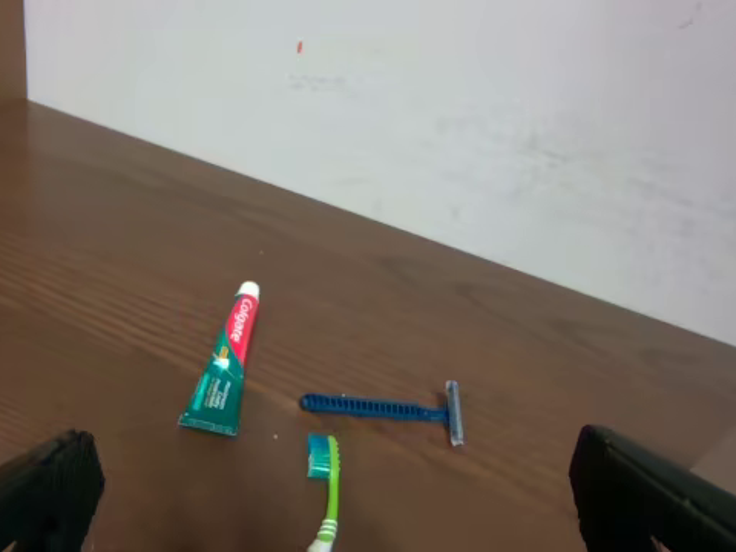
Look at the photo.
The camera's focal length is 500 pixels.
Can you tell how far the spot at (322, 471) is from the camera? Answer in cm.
28.3
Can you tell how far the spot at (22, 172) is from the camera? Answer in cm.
47.5
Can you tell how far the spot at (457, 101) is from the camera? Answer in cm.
55.0
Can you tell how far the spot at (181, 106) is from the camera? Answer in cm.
60.3
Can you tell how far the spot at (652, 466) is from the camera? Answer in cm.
7.9
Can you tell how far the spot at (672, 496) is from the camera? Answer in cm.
7.2
